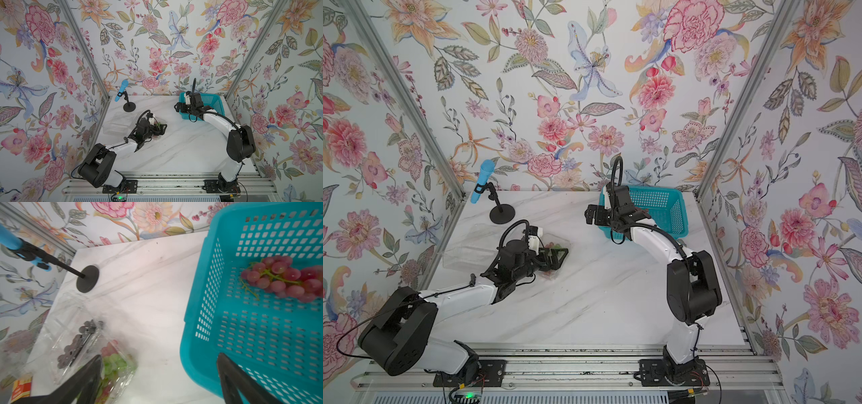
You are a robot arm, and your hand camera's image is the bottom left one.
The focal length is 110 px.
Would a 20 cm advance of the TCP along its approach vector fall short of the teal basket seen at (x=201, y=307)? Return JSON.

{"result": false}

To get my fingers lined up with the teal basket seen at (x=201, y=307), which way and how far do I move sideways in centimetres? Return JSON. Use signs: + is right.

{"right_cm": 6.6}

